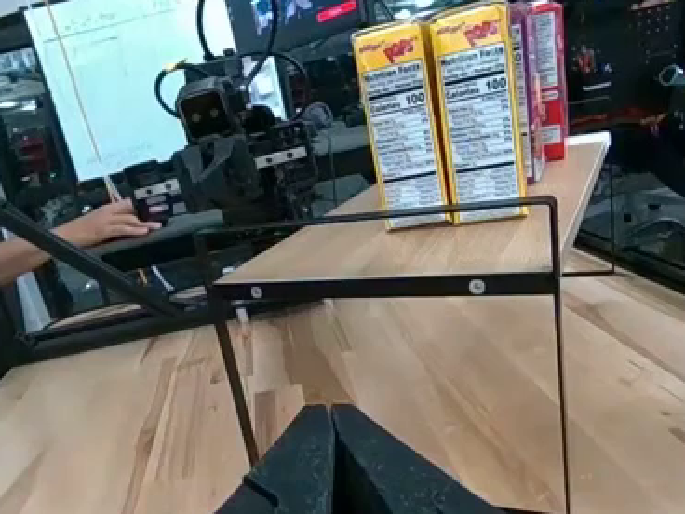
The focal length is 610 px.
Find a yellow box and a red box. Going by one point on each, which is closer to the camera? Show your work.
Yellow box: pixel (471, 28), depth ≈ 33.1 cm
Red box: pixel (553, 54), depth ≈ 49.1 cm
Compare the depths: 33.1 < 49.1
Closer to the camera: yellow box
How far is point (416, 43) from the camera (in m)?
0.344
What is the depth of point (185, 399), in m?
0.577
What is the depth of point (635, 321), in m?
0.527
